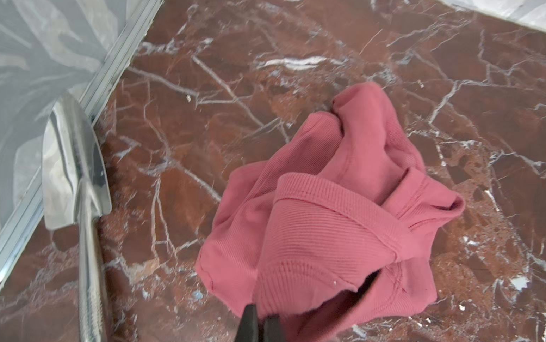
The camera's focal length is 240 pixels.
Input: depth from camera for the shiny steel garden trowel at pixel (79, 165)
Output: 270 millimeters
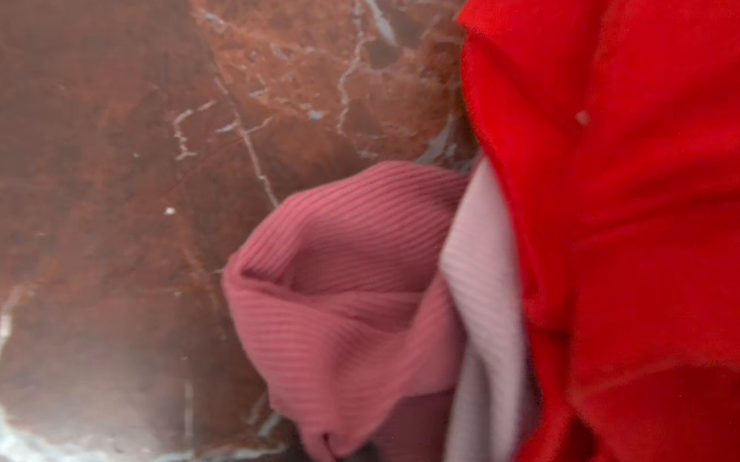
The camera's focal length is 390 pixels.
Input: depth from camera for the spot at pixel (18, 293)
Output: 87 millimeters
